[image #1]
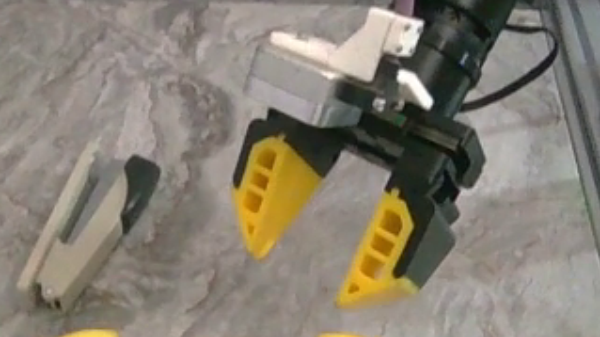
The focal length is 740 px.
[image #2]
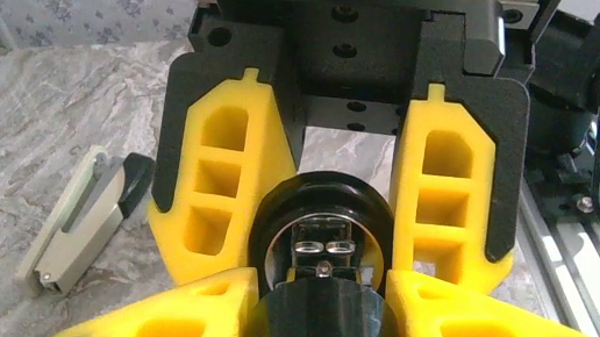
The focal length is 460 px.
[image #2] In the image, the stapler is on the left.
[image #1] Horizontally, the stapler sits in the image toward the left.
